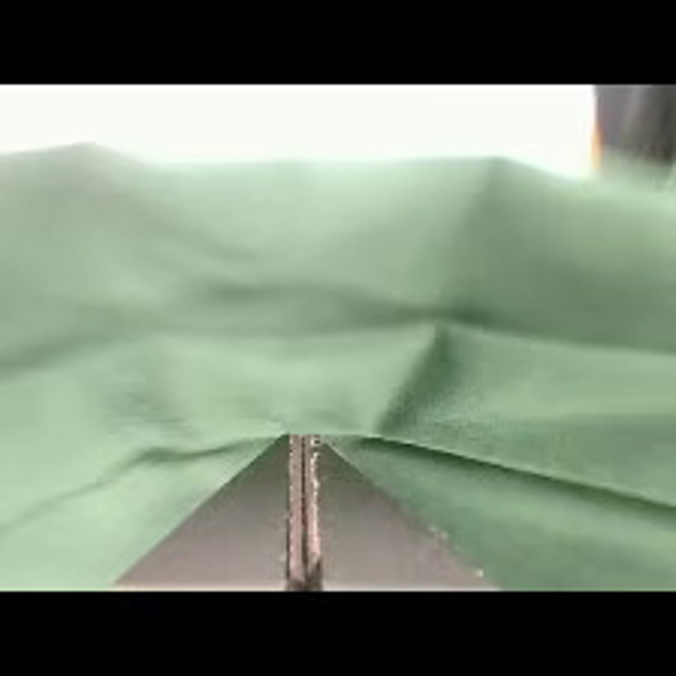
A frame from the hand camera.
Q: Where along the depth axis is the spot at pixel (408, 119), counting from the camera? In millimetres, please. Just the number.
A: 266
